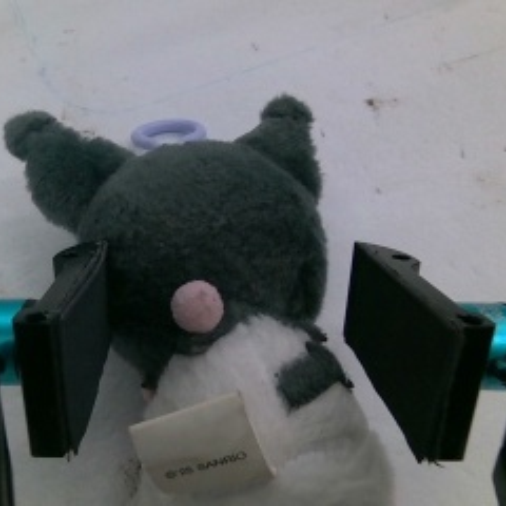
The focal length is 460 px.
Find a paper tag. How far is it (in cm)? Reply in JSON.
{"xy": [199, 452], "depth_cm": 6.7}
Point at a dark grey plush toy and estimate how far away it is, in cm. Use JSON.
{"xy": [199, 207], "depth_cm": 9.7}
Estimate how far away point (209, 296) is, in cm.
8.4
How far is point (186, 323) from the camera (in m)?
0.084
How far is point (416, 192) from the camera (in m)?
0.162
